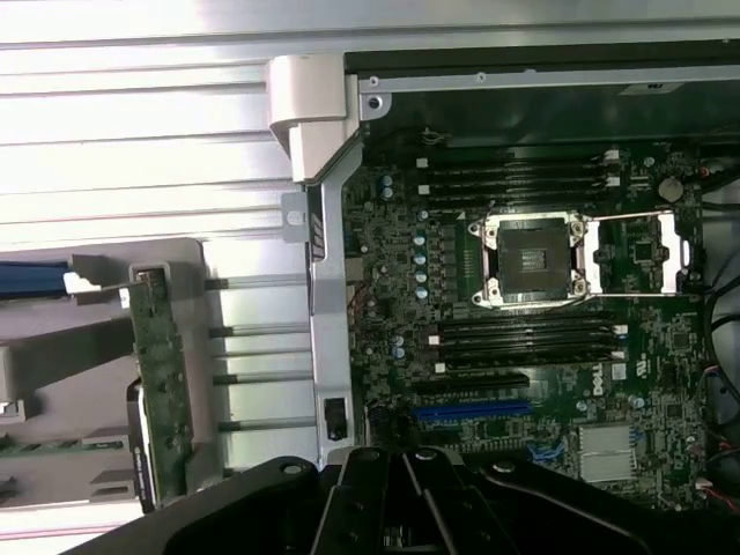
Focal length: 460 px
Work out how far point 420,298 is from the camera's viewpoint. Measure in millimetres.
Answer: Depth: 359 mm.
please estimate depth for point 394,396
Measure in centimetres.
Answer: That's 36.3 cm.
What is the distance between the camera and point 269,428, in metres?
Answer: Somewhere near 0.379 m.
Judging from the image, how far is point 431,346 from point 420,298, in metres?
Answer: Close to 0.038 m.
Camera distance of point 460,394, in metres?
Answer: Its depth is about 0.364 m.
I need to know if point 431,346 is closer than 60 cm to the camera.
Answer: Yes
